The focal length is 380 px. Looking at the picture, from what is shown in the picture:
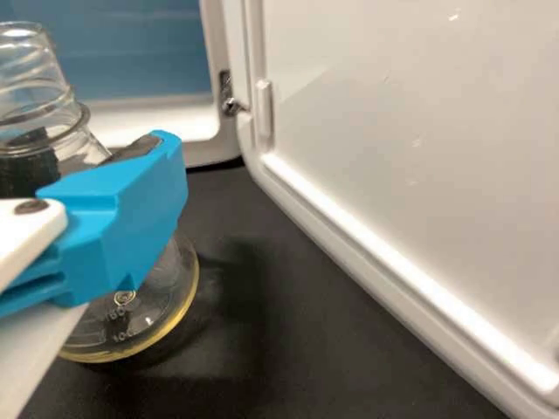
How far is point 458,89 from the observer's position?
12.6 cm

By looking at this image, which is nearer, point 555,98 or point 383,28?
point 555,98

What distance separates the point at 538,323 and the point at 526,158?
0.191 ft

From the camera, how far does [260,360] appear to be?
7.20 inches

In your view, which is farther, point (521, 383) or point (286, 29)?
point (286, 29)

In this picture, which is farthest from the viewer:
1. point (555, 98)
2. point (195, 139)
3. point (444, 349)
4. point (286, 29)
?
point (195, 139)

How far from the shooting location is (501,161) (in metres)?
0.123

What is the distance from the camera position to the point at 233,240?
0.246 m

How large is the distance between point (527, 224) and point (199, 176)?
0.758 feet

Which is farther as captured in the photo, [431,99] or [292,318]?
[292,318]

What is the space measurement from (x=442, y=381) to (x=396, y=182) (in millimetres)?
92

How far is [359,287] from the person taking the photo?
0.213 meters

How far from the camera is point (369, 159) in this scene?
176 millimetres

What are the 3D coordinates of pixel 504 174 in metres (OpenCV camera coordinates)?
(0.073, -0.012, 0.123)

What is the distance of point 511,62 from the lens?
0.110m

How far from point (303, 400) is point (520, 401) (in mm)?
83

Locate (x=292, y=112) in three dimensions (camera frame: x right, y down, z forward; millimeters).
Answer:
(9, -56, 218)

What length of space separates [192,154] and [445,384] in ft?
0.746

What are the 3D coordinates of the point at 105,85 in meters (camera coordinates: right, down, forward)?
(-0.165, -0.121, 0.372)

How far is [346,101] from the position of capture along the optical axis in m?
0.176

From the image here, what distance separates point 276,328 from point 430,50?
0.467ft

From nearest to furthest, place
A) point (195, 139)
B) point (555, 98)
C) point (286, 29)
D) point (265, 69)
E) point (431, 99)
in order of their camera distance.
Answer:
1. point (555, 98)
2. point (431, 99)
3. point (286, 29)
4. point (265, 69)
5. point (195, 139)

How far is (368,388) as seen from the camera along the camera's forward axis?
0.559ft
